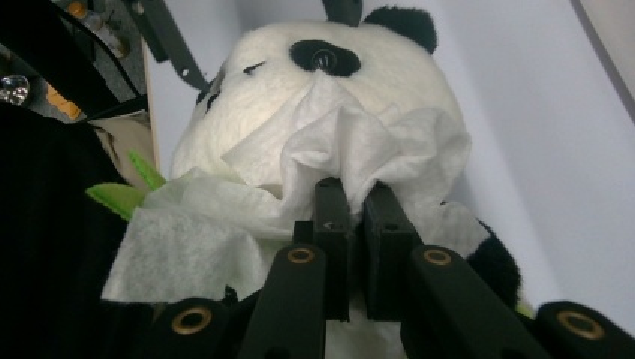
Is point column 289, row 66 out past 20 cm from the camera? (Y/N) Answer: N
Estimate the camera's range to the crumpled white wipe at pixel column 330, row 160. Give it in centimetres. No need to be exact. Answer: 10 cm
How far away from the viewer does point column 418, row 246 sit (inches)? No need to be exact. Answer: 3 in
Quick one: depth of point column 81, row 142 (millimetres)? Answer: 323 mm
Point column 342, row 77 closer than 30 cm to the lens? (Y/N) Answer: Y
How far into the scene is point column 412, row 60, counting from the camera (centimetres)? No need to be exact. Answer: 13 cm
